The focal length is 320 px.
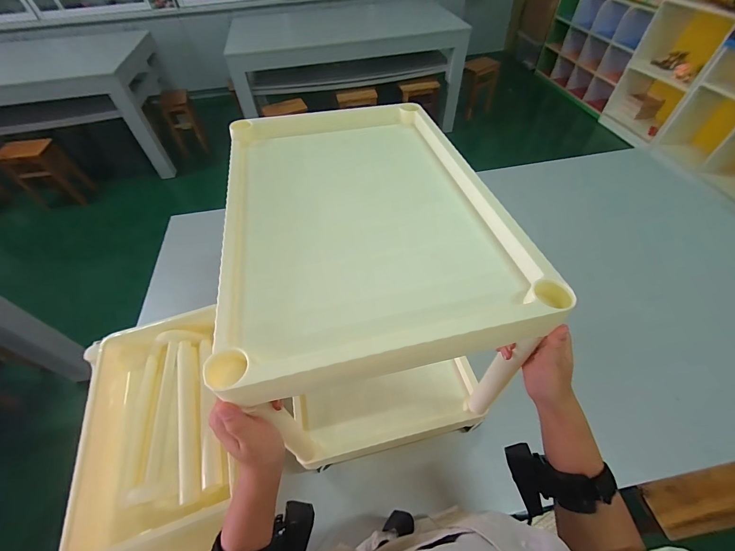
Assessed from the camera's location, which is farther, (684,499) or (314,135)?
(684,499)

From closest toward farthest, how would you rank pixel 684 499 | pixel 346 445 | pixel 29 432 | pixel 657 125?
pixel 346 445
pixel 684 499
pixel 29 432
pixel 657 125

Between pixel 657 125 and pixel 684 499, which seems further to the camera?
pixel 657 125

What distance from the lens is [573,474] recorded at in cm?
33.5

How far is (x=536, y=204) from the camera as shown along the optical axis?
43.20 inches

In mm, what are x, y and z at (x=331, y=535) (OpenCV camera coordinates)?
(-64, 456, 553)

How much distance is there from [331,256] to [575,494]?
380mm

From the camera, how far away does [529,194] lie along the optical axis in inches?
43.41

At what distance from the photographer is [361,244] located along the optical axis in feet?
1.387

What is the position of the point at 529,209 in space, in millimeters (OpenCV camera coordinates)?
(581, -235, 1129)

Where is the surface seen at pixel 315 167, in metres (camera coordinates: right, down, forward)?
(-0.085, -0.178, 0.518)

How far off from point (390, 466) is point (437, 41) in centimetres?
265.0

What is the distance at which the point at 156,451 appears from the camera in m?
0.560

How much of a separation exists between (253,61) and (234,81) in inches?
7.15

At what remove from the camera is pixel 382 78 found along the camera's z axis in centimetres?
251.6

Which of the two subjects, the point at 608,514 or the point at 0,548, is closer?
the point at 608,514

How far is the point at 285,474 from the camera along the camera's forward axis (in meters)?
0.576

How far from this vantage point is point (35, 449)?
143.9 cm

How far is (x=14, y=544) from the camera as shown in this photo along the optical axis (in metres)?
1.257

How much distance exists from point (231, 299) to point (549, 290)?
32.4 centimetres

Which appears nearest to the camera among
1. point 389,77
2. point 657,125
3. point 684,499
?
point 684,499

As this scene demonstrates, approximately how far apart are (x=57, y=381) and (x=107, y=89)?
1.732 meters

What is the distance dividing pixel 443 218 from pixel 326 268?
169mm
